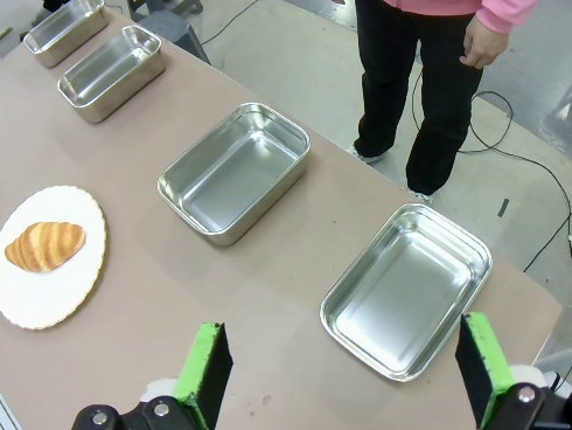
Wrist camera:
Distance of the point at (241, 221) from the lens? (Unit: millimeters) 497 mm.
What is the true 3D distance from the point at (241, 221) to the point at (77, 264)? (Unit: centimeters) 24 cm.
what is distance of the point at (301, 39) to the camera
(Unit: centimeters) 203 cm.
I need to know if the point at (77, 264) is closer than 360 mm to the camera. No.
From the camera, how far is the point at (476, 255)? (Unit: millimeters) 439 mm.
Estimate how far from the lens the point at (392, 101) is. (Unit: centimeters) 129 cm.
